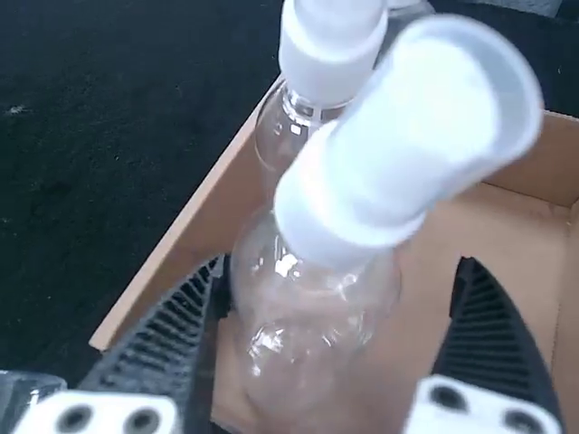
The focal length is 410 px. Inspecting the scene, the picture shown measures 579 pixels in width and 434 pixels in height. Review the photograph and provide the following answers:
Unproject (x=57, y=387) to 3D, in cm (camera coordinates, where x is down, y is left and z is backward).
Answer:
(6.6, 8.6, -15.5)

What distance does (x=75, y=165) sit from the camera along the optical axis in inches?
10.30

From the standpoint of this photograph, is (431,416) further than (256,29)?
No

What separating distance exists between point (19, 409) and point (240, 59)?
0.850ft

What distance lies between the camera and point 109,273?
0.703ft

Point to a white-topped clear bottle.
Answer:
(312,306)

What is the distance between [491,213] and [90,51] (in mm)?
316

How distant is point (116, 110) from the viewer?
0.949 feet

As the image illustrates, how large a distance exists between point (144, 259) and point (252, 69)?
0.165m

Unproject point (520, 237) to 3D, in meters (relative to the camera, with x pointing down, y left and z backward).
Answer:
(0.012, -0.114, -0.200)

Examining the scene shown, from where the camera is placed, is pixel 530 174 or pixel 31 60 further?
pixel 31 60

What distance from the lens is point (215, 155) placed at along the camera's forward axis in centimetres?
25.7

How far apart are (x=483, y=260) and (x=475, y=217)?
0.079 feet

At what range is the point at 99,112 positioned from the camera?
0.289 metres

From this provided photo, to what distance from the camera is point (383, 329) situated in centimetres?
18.0

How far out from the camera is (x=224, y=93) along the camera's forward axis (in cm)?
29.1

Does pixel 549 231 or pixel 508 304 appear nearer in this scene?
pixel 508 304

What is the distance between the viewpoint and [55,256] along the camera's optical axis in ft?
0.733
